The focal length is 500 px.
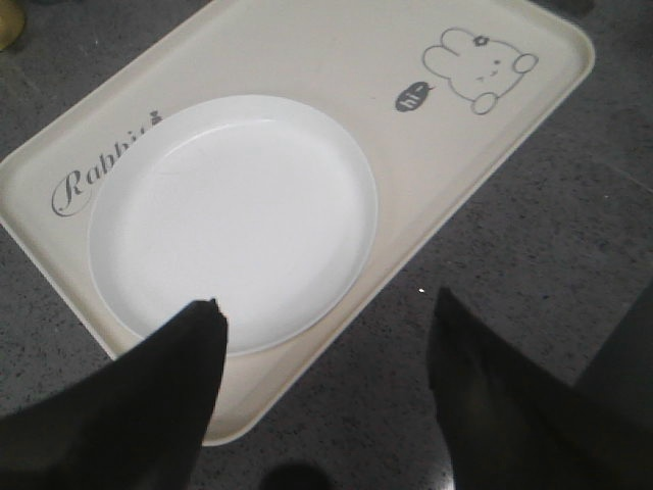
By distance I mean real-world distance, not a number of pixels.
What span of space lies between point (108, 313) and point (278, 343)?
0.114 meters

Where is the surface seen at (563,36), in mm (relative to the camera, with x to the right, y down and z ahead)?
(174, -137, 371)

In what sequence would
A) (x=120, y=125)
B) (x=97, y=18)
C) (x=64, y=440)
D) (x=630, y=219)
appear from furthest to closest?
(x=97, y=18) → (x=120, y=125) → (x=630, y=219) → (x=64, y=440)

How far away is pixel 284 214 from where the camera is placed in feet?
1.080

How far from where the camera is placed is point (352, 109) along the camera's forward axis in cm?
36.7

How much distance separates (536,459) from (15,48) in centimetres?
50.1

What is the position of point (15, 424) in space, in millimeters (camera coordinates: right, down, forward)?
(-42, 27, 67)

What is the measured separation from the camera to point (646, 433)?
68 millimetres

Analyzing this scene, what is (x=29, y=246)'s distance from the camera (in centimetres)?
33.1

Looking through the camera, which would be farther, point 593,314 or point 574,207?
point 574,207

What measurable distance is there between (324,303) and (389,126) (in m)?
0.140

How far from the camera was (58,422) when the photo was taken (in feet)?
0.223

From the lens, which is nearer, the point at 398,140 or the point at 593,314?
the point at 593,314

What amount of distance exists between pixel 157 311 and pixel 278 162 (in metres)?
0.125

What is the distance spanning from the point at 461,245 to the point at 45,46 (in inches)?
14.98

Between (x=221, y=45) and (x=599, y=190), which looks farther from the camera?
(x=221, y=45)

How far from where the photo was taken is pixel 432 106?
361 millimetres

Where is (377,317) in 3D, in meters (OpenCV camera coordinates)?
(0.030, 0.057, 0.299)

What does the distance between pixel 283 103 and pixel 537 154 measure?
0.578 ft

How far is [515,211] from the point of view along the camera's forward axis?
0.321m

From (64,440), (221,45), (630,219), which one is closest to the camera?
(64,440)

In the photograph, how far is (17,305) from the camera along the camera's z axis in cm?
32.4

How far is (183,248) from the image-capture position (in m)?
0.326
